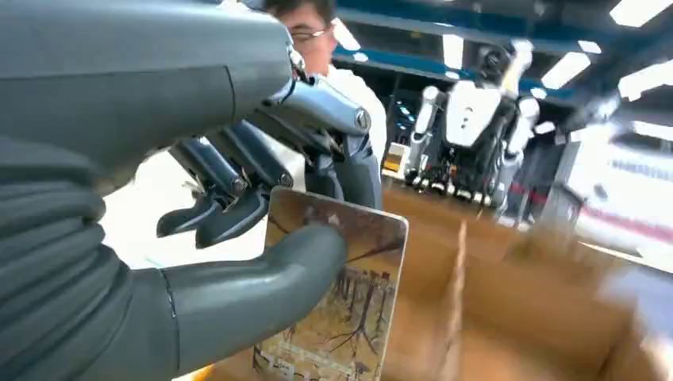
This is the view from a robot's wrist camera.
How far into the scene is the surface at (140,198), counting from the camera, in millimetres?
521 mm
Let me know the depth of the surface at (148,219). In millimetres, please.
472 mm
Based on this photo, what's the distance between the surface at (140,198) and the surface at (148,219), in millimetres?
69 mm
